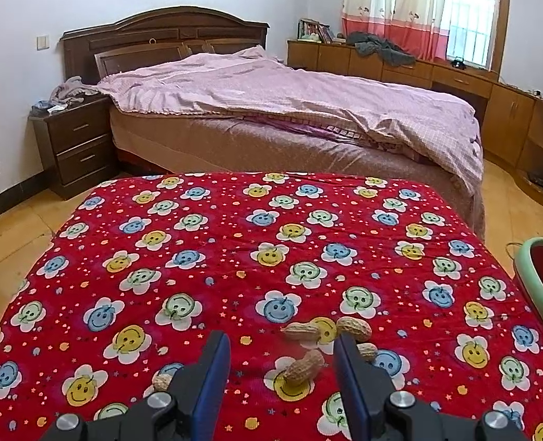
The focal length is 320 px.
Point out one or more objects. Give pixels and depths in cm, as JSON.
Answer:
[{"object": "desk", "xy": [238, 434], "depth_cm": 16.8}]

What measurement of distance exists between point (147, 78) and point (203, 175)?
1.692m

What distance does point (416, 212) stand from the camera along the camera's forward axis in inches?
16.69

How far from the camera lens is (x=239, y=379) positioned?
0.670 feet

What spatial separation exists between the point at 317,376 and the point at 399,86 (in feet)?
8.089

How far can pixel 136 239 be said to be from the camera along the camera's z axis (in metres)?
0.350

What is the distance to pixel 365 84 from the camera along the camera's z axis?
202.8 centimetres

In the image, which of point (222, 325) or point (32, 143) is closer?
point (222, 325)

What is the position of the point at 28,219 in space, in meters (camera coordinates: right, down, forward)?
(-1.371, -0.050, 1.435)

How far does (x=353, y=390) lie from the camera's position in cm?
7.8

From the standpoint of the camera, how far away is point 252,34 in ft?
9.216

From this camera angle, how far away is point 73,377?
0.632 ft

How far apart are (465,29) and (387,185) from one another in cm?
348.2

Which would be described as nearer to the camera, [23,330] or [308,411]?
[308,411]

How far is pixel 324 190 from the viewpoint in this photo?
0.466m

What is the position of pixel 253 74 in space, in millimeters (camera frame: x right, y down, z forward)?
(-138, -1059, 2146)

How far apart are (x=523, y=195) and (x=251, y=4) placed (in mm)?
3017

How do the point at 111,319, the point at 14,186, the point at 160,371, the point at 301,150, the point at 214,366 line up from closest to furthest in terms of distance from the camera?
the point at 214,366, the point at 160,371, the point at 111,319, the point at 301,150, the point at 14,186
